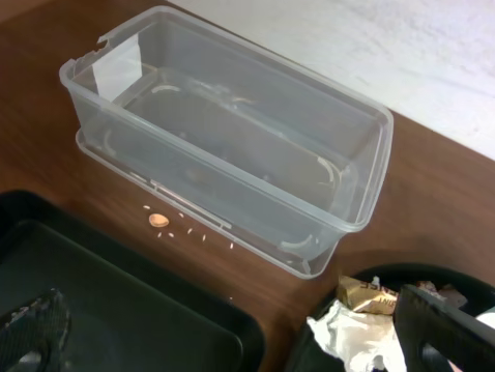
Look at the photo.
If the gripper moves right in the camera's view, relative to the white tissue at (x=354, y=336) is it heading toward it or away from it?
toward it
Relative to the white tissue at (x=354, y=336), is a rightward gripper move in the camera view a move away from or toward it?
toward
